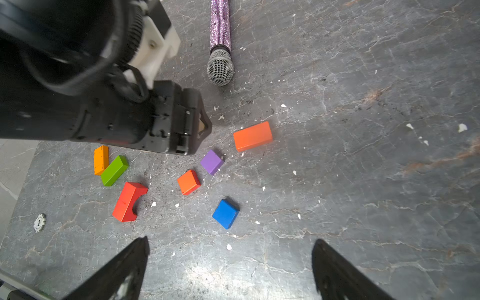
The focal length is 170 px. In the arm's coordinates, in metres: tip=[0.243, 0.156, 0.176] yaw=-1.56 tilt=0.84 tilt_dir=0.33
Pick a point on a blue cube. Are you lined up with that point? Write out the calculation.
Blue cube: pixel (225, 213)
Where the gripper would land if it went straight down: (266, 222)
Gap right in the picture: about -0.058 m
Gap up in the picture: about 0.013 m
Picture right, in the arm's axes = (cos(yaw), sin(yaw)) = (cos(-1.56), sin(-1.56)) = (0.011, -1.000)
Picture up, in the arm's axes = (-sin(yaw), cos(yaw)) = (1.000, 0.011)
Move = gap right * picture right + gap up * picture up = -0.058 * (0.011, -1.000) + 0.013 * (1.000, 0.011) = (0.012, 0.058) m
New position = tip + move = (0.243, 0.156) + (0.012, 0.058) = (0.255, 0.214) m
Distance to move = sqrt(0.012^2 + 0.058^2) = 0.059 m
Lined up (within 0.02 m)? 0.059 >= 0.02, so no
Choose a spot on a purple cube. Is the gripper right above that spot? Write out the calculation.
Purple cube: pixel (212, 161)
Where the gripper would land if it went straight down: (266, 222)
Gap right in the picture: about -0.081 m
Gap up in the picture: about 0.089 m
Picture right, in the arm's axes = (cos(yaw), sin(yaw)) = (cos(-1.56), sin(-1.56)) = (0.011, -1.000)
Picture up, in the arm's axes = (-sin(yaw), cos(yaw)) = (1.000, 0.011)
Move = gap right * picture right + gap up * picture up = -0.081 * (0.011, -1.000) + 0.089 * (1.000, 0.011) = (0.088, 0.082) m
New position = tip + move = (0.243, 0.156) + (0.088, 0.082) = (0.331, 0.238) m
Distance to move = sqrt(0.088^2 + 0.082^2) = 0.120 m
Lined up (within 0.02 m)? 0.120 >= 0.02, so no
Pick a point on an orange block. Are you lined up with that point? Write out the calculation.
Orange block: pixel (252, 136)
Where the gripper would land if it went straight down: (266, 222)
Gap right in the picture: about -0.012 m
Gap up in the picture: about 0.120 m
Picture right, in the arm's axes = (cos(yaw), sin(yaw)) = (cos(-1.56), sin(-1.56)) = (0.011, -1.000)
Picture up, in the arm's axes = (-sin(yaw), cos(yaw)) = (1.000, 0.011)
Move = gap right * picture right + gap up * picture up = -0.012 * (0.011, -1.000) + 0.120 * (1.000, 0.011) = (0.120, 0.013) m
New position = tip + move = (0.243, 0.156) + (0.120, 0.013) = (0.363, 0.169) m
Distance to move = sqrt(0.120^2 + 0.013^2) = 0.121 m
Lined up (within 0.02 m)? 0.121 >= 0.02, so no
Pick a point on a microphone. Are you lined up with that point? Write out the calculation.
Microphone: pixel (220, 65)
Where the gripper would land if it went straight down: (266, 222)
Gap right in the picture: about -0.053 m
Gap up in the picture: about 0.239 m
Picture right, in the arm's axes = (cos(yaw), sin(yaw)) = (cos(-1.56), sin(-1.56)) = (0.011, -1.000)
Picture up, in the arm's axes = (-sin(yaw), cos(yaw)) = (1.000, 0.011)
Move = gap right * picture right + gap up * picture up = -0.053 * (0.011, -1.000) + 0.239 * (1.000, 0.011) = (0.238, 0.056) m
New position = tip + move = (0.243, 0.156) + (0.238, 0.056) = (0.481, 0.212) m
Distance to move = sqrt(0.238^2 + 0.056^2) = 0.244 m
Lined up (within 0.02 m)? 0.244 >= 0.02, so no
